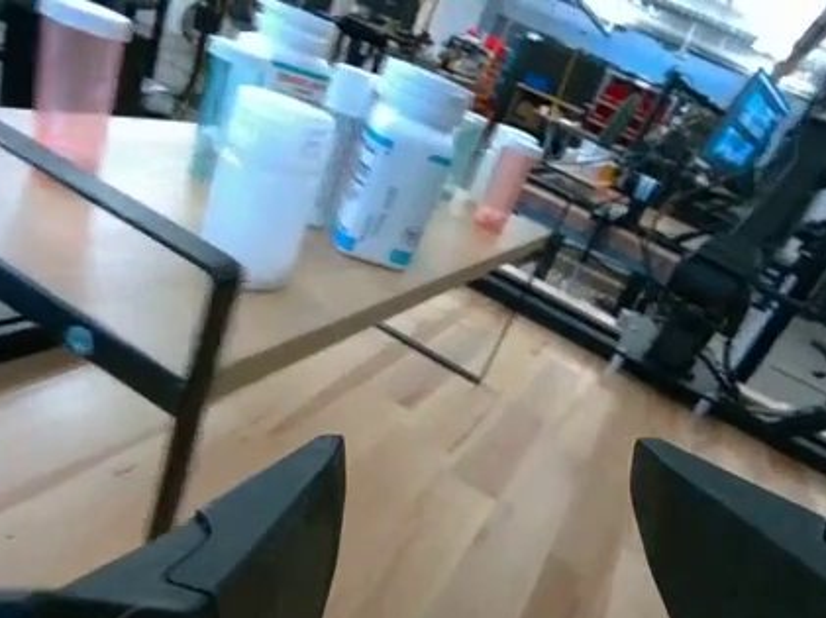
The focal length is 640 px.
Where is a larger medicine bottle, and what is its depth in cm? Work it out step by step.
Location: (393, 193)
Edges: (372, 262), (430, 72)
Size in the image = sqrt((430 - 372)**2 + (262 - 72)**2) = 199 px
Physical size ~ 8.3 cm
Depth = focal length * physical size / size in the image = 640 * 8.3 / 199 = 26.7 cm
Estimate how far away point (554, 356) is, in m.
0.704
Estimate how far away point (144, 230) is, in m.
0.153
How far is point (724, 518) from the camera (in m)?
0.079
